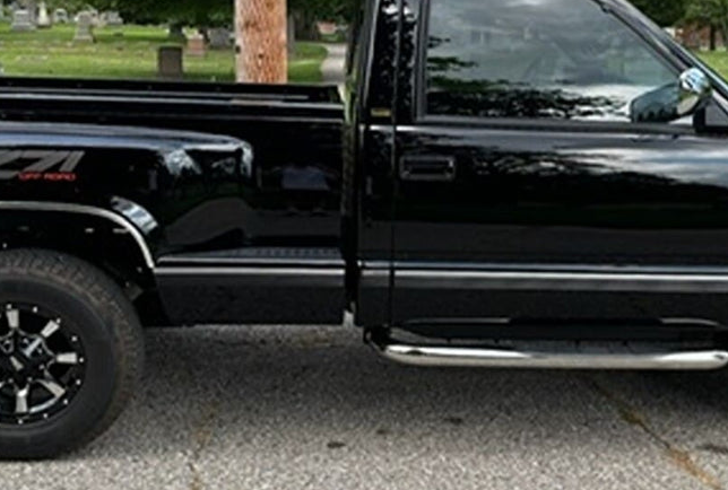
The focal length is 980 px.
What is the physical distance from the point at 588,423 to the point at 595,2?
5.86 ft

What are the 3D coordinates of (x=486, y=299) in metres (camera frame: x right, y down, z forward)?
(0.48, 0.21, 3.83)

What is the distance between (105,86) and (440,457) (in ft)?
7.39

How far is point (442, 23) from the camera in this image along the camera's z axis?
3.76 m

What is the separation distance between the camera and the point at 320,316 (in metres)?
3.95

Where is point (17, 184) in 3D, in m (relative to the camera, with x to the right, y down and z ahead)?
(-1.28, -0.23, 3.67)

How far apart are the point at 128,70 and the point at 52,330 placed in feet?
71.5

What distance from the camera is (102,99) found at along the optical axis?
391 centimetres

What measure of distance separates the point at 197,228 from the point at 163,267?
0.64 feet

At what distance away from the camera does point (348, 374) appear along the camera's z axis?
15.9 feet

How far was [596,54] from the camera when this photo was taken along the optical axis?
3780 millimetres

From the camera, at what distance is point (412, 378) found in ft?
15.7

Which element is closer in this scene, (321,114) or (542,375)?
(321,114)

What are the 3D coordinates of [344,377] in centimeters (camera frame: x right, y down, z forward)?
(-9, 63, 481)

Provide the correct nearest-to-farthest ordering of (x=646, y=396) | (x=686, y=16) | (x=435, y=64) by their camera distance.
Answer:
(x=435, y=64), (x=646, y=396), (x=686, y=16)

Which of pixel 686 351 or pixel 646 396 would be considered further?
pixel 646 396

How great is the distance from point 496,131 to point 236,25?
348cm

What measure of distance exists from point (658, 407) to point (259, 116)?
7.31 ft

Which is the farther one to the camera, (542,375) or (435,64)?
(542,375)

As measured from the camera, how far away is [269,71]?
6.64 metres

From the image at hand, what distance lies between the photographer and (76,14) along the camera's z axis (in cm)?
6163

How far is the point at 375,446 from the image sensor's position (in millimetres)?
4037

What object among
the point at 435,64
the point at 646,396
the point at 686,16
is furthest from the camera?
the point at 686,16
